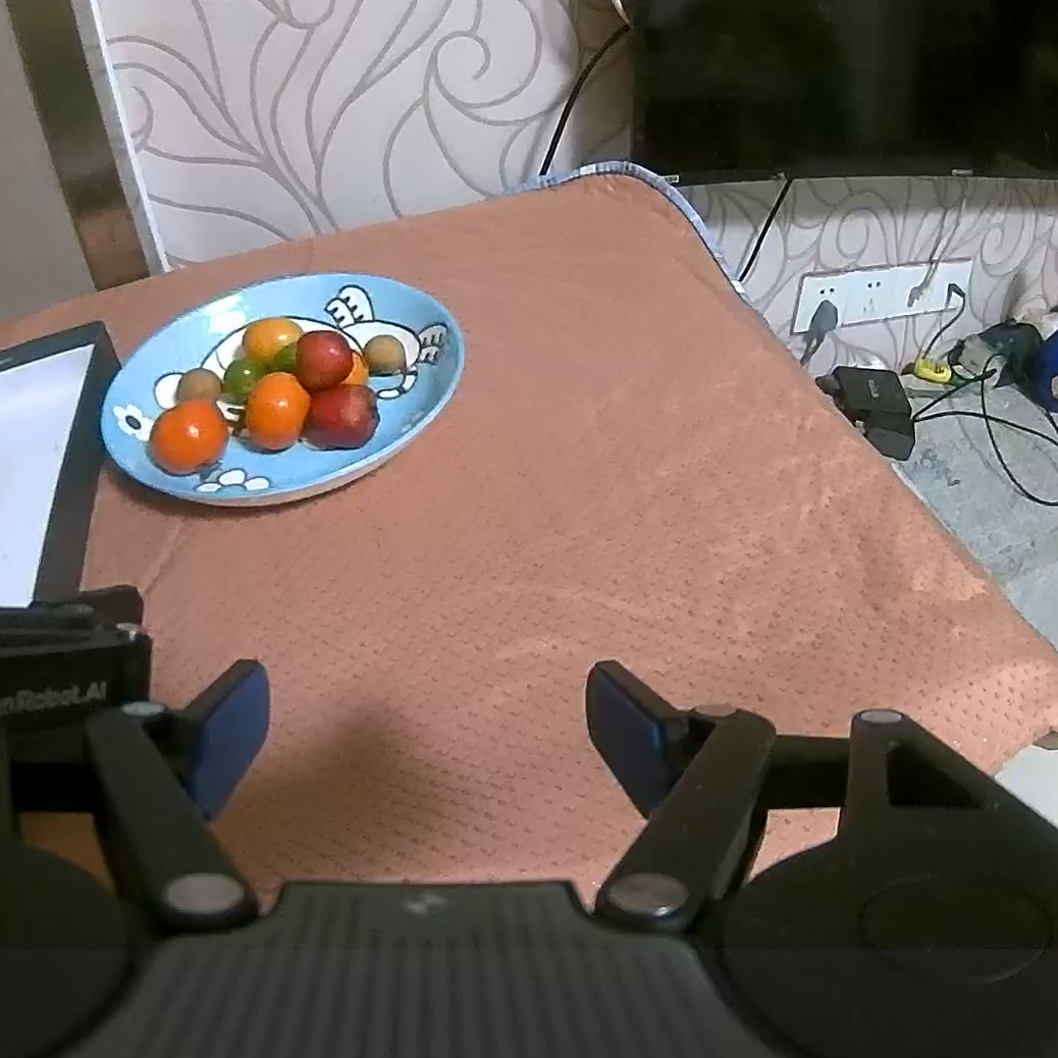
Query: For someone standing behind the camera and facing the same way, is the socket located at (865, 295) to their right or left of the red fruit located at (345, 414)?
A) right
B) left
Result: A)
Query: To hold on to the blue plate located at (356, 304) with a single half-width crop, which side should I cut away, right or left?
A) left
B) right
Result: B)
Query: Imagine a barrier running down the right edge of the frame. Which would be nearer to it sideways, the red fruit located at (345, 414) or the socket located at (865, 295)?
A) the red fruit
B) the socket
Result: B)
